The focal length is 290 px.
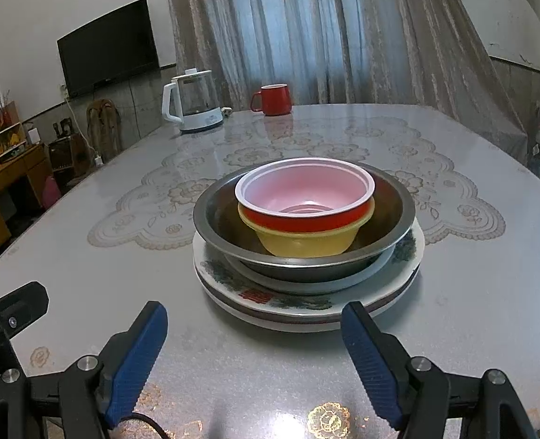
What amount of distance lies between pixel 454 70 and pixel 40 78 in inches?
136.93

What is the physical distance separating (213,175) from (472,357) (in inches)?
17.59

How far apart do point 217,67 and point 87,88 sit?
3.934ft

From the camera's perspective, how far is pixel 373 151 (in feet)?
1.656

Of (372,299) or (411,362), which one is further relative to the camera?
(372,299)

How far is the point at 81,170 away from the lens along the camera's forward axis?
2.209m

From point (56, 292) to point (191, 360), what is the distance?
20.4 centimetres

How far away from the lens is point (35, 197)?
7.273 ft

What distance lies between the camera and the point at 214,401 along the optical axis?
161 mm

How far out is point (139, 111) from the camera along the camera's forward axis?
2.090 m

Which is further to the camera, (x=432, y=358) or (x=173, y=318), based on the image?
(x=173, y=318)

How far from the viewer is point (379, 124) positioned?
0.662 m

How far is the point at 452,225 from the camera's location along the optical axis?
293mm

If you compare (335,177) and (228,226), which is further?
(335,177)

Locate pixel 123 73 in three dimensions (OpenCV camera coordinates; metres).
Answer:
(-1.153, -1.180, 1.886)

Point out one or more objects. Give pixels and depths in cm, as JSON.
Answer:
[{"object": "white electric kettle", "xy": [194, 104], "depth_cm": 74.9}, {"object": "yellow bowl", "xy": [307, 245], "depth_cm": 20.9}, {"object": "red mug", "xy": [272, 99], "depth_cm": 79.4}]

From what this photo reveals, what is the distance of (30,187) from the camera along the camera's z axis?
2.155 meters

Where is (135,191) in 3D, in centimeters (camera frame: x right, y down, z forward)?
(-23.9, -5.0, 47.3)
